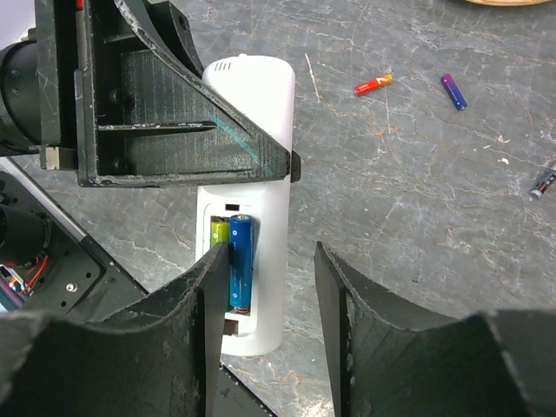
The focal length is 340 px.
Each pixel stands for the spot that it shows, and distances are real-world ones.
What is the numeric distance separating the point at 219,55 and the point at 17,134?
306 mm

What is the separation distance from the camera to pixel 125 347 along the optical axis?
4.6cm

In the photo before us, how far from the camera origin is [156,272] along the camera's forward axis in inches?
14.78

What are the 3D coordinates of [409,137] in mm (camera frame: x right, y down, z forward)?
(148, -79, 375)

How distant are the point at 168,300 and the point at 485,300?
342mm

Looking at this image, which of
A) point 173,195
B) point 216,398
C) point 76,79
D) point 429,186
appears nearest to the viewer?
point 76,79

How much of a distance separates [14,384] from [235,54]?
45.0cm

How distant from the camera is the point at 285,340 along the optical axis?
1.126 ft

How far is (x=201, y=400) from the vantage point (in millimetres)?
91

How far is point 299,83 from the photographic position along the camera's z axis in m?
0.407

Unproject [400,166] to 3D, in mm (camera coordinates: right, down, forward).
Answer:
(135, -46, 369)

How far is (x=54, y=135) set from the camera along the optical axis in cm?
14.3

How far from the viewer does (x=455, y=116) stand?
374mm

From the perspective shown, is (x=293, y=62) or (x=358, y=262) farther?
(x=293, y=62)

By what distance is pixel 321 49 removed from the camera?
413mm

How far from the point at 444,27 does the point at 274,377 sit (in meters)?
0.439

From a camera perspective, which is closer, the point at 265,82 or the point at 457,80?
the point at 265,82
